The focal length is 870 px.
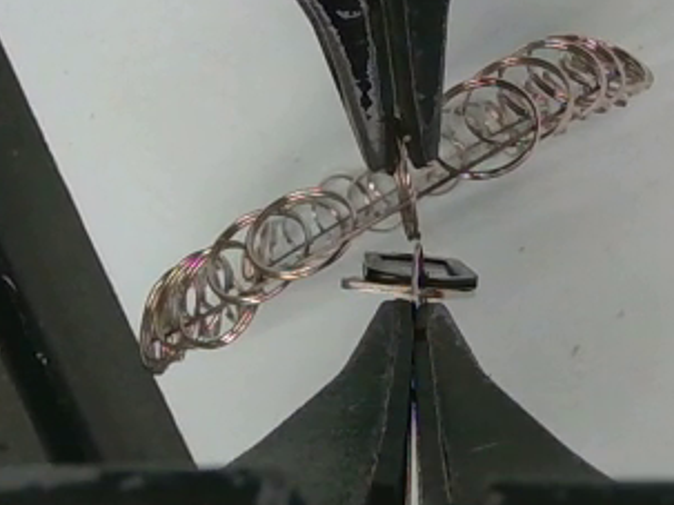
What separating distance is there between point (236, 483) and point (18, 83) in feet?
0.999

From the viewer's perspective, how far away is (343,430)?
90mm

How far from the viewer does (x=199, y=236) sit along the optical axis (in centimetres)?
30.4

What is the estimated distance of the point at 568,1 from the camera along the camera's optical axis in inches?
11.57

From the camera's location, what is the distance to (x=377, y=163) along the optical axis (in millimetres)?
156

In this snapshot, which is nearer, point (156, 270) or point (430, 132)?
point (430, 132)

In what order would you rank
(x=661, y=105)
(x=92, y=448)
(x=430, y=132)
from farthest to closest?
(x=92, y=448) > (x=661, y=105) > (x=430, y=132)

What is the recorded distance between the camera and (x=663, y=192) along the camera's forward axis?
0.294 m

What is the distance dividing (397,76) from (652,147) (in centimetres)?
18.6

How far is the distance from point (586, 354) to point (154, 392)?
150 mm

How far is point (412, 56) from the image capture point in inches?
5.23

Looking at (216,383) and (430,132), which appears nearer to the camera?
(430,132)

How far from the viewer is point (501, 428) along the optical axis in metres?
0.089

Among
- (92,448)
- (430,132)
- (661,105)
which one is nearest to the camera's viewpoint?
(430,132)

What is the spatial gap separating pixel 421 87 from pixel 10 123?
21.7 centimetres

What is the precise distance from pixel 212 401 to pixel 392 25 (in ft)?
0.665

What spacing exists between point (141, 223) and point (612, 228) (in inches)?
6.40

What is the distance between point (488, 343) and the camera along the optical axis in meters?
0.299

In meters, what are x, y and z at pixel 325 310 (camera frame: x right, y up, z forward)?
(-0.003, -0.020, 0.302)

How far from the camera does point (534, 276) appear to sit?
29.7cm

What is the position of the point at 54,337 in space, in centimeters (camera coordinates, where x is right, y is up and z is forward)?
(-9.8, -2.9, 31.5)

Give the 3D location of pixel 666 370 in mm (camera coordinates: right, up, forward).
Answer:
(115, -41, 295)

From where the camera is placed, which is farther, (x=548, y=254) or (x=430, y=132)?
(x=548, y=254)
